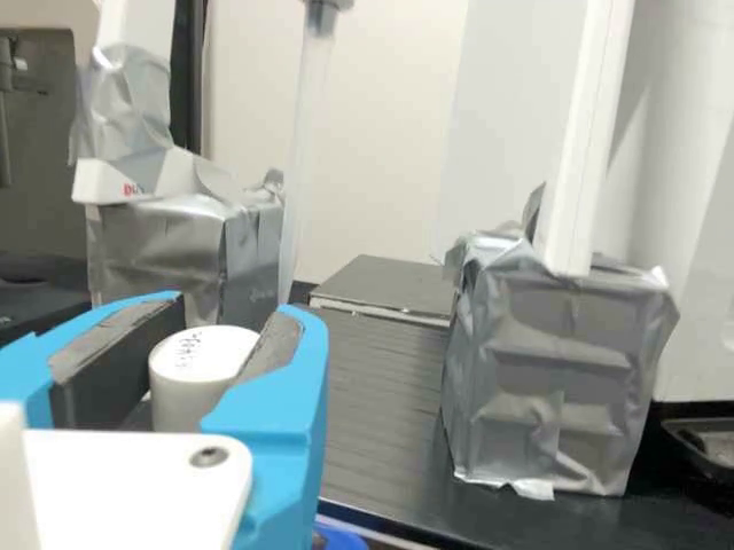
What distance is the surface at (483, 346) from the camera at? About 24.1 centimetres.
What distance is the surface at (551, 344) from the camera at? About 24.0 centimetres.
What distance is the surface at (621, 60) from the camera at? About 22.3 centimetres.
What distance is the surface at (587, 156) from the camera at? About 22.6 centimetres.
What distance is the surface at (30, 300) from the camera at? About 37.7 centimetres.
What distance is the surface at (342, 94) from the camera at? About 90.3 centimetres.
